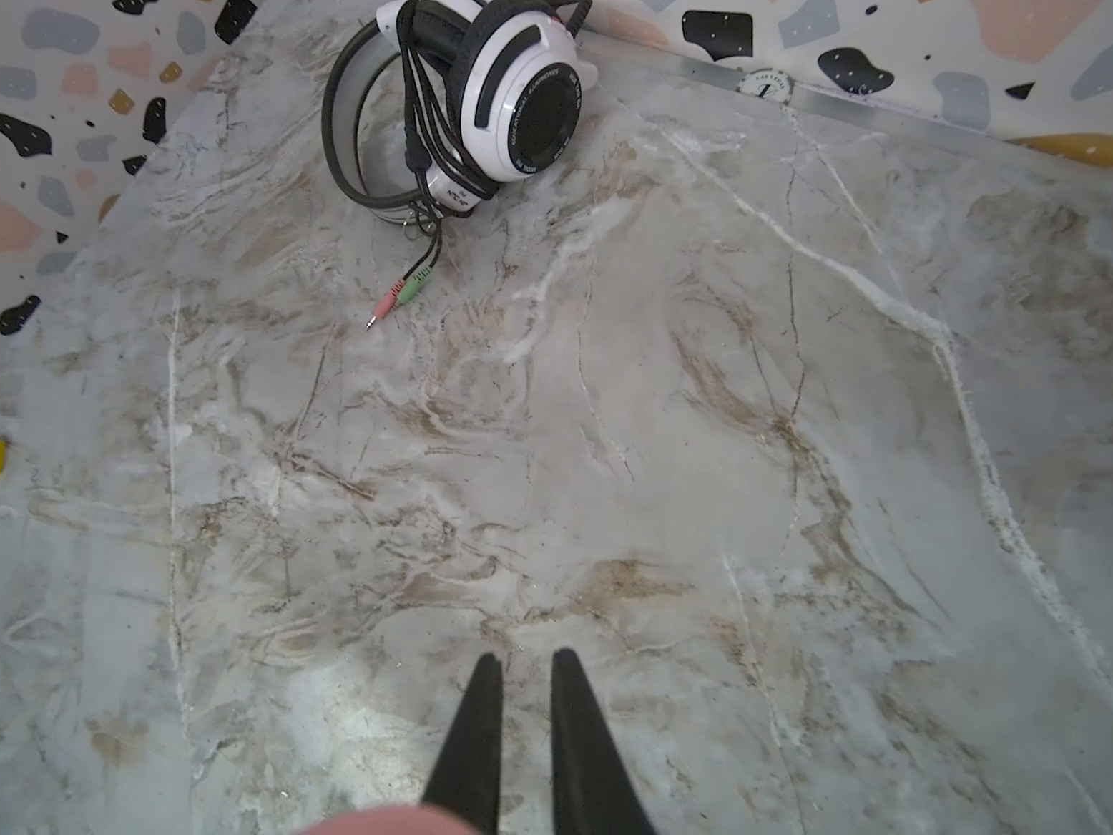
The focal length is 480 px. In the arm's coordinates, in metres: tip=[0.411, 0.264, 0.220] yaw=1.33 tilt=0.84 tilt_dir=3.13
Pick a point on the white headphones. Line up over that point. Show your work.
White headphones: pixel (493, 37)
Spot straight below the gripper: (608, 617)
Gap right in the image ≈ -0.041 m
Gap up in the image ≈ 0.305 m
Image right, in the arm's axes = (cos(yaw), sin(yaw)) = (cos(1.33), sin(1.33)) = (0.238, 0.971)
Image up, in the arm's axes = (-sin(yaw), cos(yaw)) = (-0.971, 0.238)
Move = gap right × image right + gap up × image up = -0.041 × (0.238, 0.971) + 0.305 × (-0.971, 0.238) = (-0.306, 0.033) m
Target = tip + move = (0.411, 0.264) + (-0.306, 0.033) = (0.105, 0.297) m
Length of the move = √((-0.306)² + 0.033²) = 0.308 m
Lined up already (within 0.02 m)? 0.308 ≥ 0.02, so no
